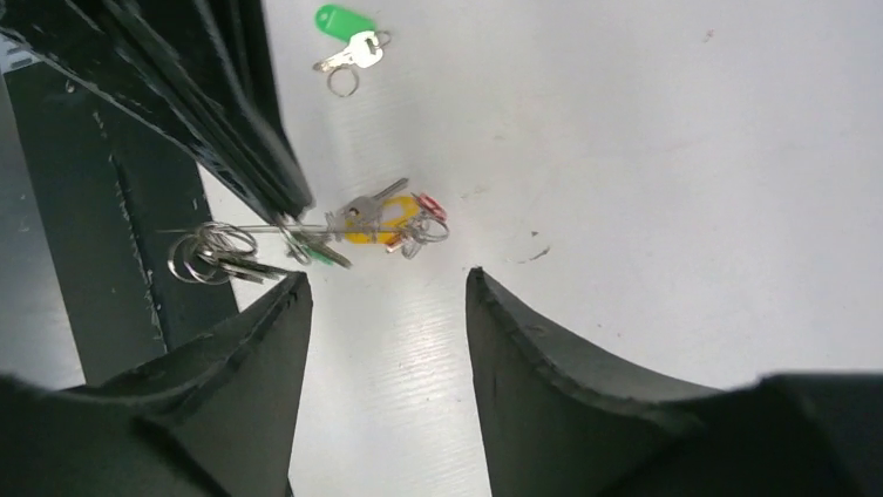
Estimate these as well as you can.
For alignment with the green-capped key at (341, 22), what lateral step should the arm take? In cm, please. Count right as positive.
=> -3.7
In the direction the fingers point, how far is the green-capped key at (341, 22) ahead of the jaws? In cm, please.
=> 27.8
